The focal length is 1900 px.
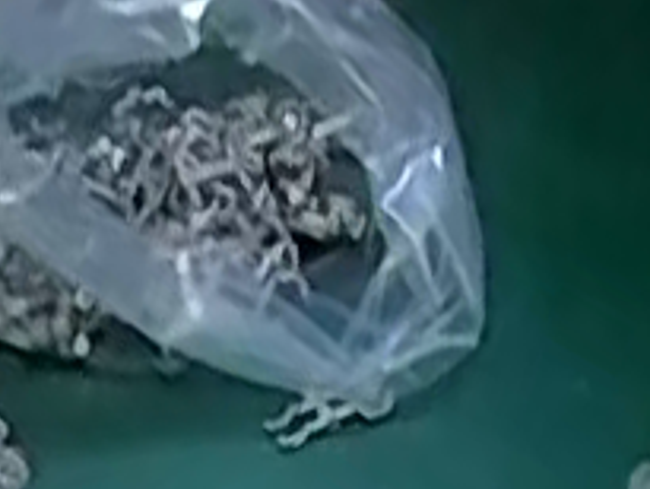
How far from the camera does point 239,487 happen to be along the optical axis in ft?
1.740

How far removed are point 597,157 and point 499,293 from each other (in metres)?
0.103

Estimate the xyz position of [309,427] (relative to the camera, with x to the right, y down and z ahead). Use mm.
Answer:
(-4, 51, 534)

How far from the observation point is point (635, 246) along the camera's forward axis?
1.935ft

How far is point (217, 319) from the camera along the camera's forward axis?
538mm

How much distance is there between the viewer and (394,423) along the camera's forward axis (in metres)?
0.531

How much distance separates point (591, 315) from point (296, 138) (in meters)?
0.108

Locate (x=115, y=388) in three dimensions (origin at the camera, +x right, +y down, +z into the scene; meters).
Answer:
(-0.060, 0.042, 0.561)

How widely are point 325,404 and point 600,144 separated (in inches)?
6.77

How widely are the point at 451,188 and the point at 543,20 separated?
0.205m

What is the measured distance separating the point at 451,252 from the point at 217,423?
0.083m

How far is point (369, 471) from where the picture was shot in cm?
51.9

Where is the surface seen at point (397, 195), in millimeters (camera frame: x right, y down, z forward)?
(21, -14, 551)

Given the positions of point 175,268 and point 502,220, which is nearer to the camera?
point 175,268

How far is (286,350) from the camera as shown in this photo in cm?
53.5

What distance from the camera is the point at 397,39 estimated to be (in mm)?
553

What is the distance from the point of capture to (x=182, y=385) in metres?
0.555

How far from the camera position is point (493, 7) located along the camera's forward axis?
74.6 centimetres

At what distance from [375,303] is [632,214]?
10.7cm

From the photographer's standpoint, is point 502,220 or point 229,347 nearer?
point 229,347
